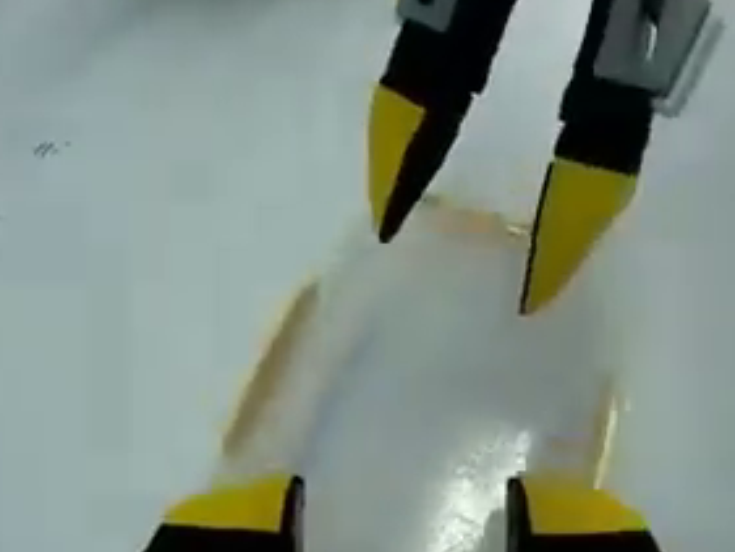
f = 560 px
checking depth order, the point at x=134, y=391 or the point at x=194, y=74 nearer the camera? The point at x=134, y=391.
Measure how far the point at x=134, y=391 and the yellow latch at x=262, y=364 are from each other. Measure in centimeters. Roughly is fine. 7 centimetres.
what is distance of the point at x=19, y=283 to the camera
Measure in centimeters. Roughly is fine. 30 centimetres.
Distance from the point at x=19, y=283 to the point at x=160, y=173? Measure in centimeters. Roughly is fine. 12 centimetres.
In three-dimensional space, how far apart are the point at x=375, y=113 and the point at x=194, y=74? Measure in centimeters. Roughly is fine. 30 centimetres.
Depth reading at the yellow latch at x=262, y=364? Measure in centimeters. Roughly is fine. 26 centimetres.
